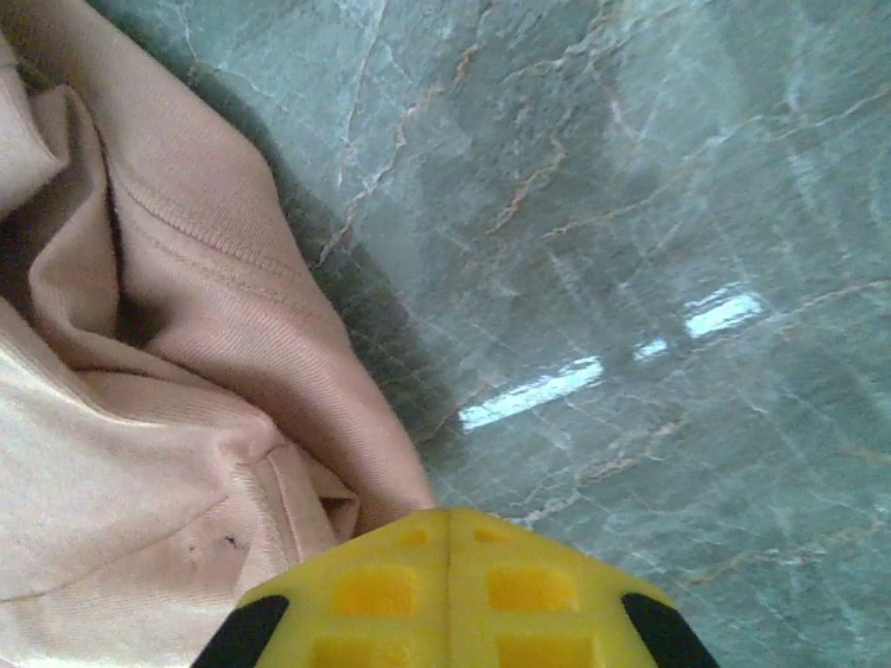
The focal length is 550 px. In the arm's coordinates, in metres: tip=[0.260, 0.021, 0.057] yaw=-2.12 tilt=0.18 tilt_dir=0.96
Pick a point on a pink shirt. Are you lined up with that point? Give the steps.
Pink shirt: at (138, 418)
Spot straight below the gripper: (484, 399)
Offset right in the image: about -0.059 m
Offset up in the image: about 0.014 m, after correcting for the viewing angle (in raw pixels, the point is below the landing spot)
Image right, in the arm's axes = (cos(yaw), sin(yaw)) = (cos(-2.12), sin(-2.12)) = (-0.522, -0.853)
Image up, in the arm's axes = (-sin(yaw), cos(yaw)) = (0.853, -0.522)
Move = offset right * image right + offset up * image up = -0.059 * (-0.522, -0.853) + 0.014 * (0.853, -0.522) = (0.043, 0.043) m
Goal = tip + move = (0.260, 0.021) + (0.043, 0.043) = (0.303, 0.064) m
Distance to move = sqrt(0.043^2 + 0.043^2) = 0.061 m
Lined up (within 0.02 m)? 0.061 >= 0.02, so no
